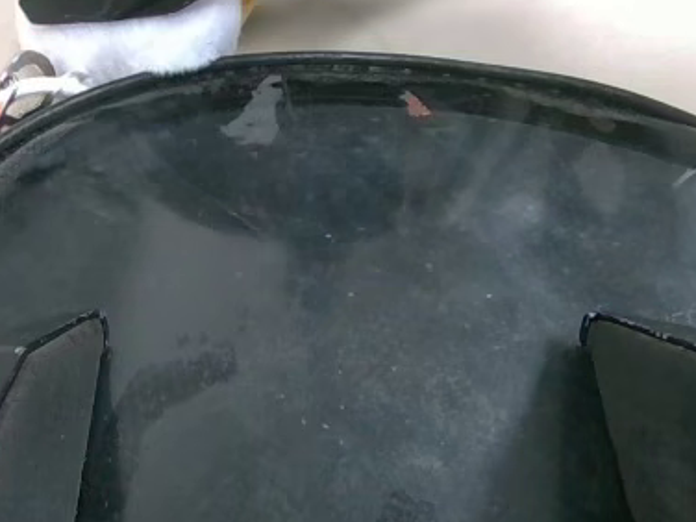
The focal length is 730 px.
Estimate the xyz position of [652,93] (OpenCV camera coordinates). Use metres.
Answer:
(0.063, -0.035, 0.158)

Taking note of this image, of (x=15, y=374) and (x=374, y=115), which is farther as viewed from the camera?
(x=374, y=115)

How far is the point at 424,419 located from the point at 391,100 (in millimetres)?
59

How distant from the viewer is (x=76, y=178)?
0.12m

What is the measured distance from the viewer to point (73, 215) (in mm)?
115

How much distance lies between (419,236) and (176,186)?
0.04 meters

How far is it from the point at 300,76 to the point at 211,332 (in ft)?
0.17

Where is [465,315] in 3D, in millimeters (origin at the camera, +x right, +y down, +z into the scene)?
(17, 8, 112)

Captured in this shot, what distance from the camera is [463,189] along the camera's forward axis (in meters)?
0.12

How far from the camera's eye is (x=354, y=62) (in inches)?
5.31

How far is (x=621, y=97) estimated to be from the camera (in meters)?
0.13

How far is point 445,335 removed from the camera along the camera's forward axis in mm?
109

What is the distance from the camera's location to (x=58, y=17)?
0.13 metres

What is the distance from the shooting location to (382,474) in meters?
0.10

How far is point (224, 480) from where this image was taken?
94 millimetres

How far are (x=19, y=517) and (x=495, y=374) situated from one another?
66 mm

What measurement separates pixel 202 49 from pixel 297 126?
0.02 m

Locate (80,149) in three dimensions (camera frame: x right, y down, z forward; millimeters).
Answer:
(-45, -19, 121)

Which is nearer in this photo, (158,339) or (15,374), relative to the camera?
(15,374)

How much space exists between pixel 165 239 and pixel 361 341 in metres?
0.04
